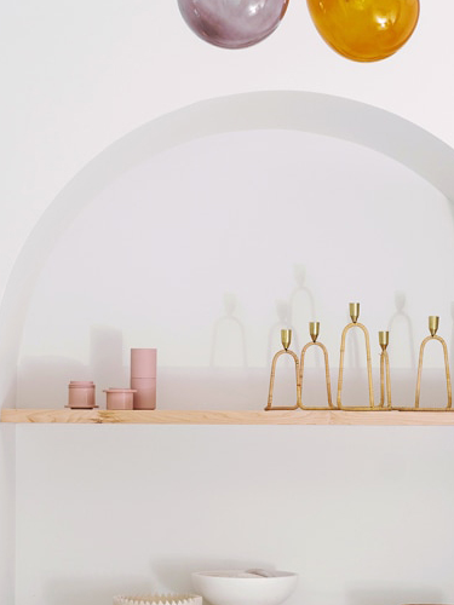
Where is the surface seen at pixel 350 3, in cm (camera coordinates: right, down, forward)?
(18, -43, 182)

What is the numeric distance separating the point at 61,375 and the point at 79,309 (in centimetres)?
20

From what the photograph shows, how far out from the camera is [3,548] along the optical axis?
10.8 ft

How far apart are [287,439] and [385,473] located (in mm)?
298

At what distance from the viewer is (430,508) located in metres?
3.46

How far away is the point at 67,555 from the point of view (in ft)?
11.4

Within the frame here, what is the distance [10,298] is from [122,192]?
52 centimetres

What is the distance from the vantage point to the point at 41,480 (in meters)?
3.50

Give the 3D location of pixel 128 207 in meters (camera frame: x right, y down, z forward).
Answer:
(-0.28, -0.27, 3.56)

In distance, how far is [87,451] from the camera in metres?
3.51

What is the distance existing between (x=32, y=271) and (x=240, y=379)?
647mm

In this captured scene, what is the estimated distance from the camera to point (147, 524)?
348cm

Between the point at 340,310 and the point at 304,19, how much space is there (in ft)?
2.72

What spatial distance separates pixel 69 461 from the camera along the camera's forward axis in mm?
3505

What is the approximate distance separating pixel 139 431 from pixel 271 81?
1.05m

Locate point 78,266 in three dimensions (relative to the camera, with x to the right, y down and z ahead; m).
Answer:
(-0.42, -0.10, 3.56)

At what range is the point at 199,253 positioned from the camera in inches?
140

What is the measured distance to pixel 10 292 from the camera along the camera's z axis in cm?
321
